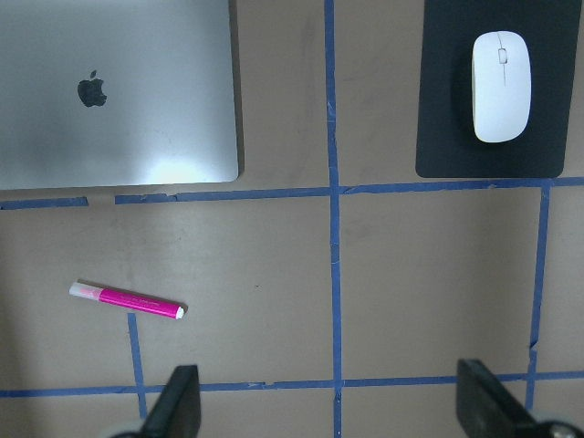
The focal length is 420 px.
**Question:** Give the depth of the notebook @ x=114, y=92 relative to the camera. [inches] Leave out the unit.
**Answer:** 17.8

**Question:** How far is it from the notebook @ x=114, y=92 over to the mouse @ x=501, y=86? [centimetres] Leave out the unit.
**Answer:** 40.8

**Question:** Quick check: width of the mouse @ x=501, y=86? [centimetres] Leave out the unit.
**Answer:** 6.2

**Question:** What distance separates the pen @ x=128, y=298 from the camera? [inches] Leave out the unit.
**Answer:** 19.6

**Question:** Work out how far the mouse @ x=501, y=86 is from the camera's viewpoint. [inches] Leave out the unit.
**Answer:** 17.1

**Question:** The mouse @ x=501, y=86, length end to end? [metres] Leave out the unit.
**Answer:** 0.113

